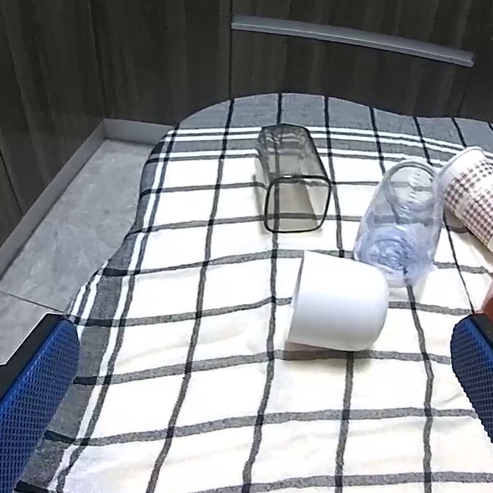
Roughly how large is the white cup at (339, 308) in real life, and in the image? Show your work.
Actual span ≈ 6.4 cm
Edge pixels: (332, 348), (348, 258)
Span in the image = √((348 - 332)² + (348 - 258)²) = 91 px
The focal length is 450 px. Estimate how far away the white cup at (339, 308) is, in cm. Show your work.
Depth = focal length × actual span / span in the image = 450 × 6.4 / 91 = 31.6 cm
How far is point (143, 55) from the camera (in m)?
1.14
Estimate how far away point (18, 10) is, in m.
0.78
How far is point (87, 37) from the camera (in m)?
1.08
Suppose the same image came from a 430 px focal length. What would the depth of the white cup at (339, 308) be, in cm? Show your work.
Depth = focal length × actual span / span in the image = 430 × 6.4 / 91 = 30.2 cm
